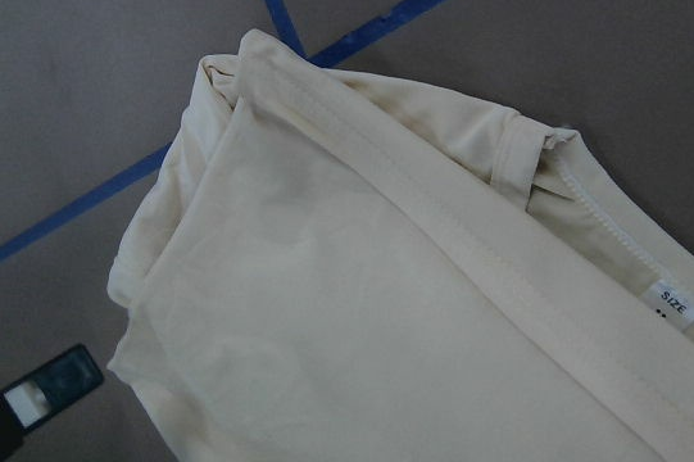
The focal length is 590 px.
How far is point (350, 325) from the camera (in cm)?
29.5
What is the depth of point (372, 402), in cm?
29.3
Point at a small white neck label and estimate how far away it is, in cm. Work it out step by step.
Location: (674, 307)
Opposite edges: (652, 285), (691, 324)
Apparent size = sqrt((691 - 652)^2 + (324 - 285)^2) = 55 px
True size ≈ 2.1 cm
Depth = focal length * true size / apparent size = 590 * 2.1 / 55 = 22.5 cm
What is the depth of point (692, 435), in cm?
22.9
